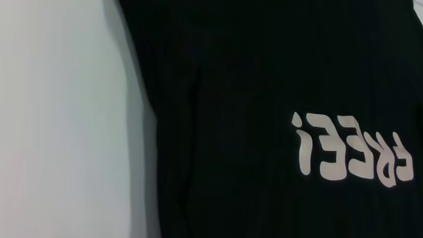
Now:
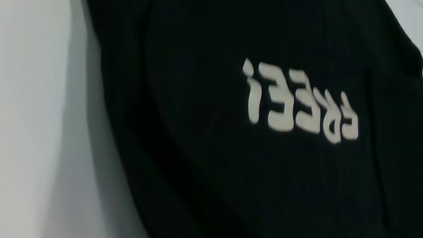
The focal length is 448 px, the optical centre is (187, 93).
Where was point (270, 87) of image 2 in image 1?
[321, 137]
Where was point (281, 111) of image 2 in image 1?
[333, 161]
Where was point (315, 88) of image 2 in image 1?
[365, 133]
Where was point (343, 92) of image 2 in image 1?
[394, 133]
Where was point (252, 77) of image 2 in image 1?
[301, 129]
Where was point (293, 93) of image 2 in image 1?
[344, 140]
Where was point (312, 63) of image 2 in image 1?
[360, 106]
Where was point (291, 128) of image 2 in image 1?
[344, 177]
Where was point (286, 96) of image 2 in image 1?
[337, 145]
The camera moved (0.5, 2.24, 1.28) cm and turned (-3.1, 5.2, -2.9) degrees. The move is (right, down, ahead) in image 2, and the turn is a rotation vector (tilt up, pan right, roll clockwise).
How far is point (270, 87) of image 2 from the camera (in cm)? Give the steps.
In image 1: (321, 137)
Lens distortion: small
Without the rotation = (321, 137) rotated by (3.1, -5.2, 2.9) degrees = (276, 117)
Shift in y = 117 − 87 = 30 px
Pixels from centre = 117 − 93 = 24 px
Depth = (focal length × move down − pixels from centre × move ahead) ÷ shift = (448 × 2.24 − 24 × 1.28) ÷ 30 = (1003.52 − 30.72) ÷ 30 = 972.8 ÷ 30 = 32.4 cm
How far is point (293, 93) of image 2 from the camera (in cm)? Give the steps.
In image 1: (344, 140)
Lens distortion: small
Without the rotation = (344, 140) rotated by (3.1, -5.2, 2.9) degrees = (297, 121)
Shift in y = 121 − 93 = 28 px
Pixels from centre = 121 − 93 = 28 px
Depth = (focal length × move down − pixels from centre × move ahead) ÷ shift = (448 × 2.24 − 28 × 1.28) ÷ 28 = (1003.52 − 35.84) ÷ 28 = 967.68 ÷ 28 = 34.6 cm
